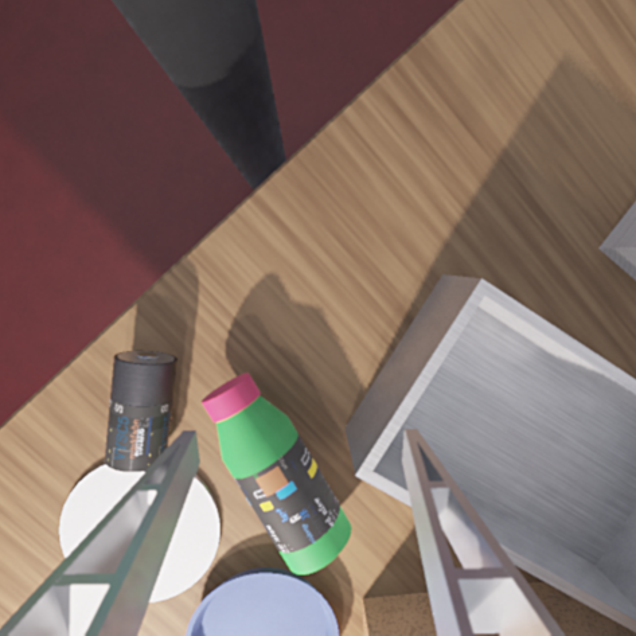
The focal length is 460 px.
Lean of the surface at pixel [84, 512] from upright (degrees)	90 degrees
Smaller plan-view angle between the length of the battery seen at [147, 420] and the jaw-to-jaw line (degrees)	82 degrees
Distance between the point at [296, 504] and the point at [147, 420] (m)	0.093 m
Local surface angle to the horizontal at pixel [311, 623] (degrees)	0 degrees
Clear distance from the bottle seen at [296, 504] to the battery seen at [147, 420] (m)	0.018 m
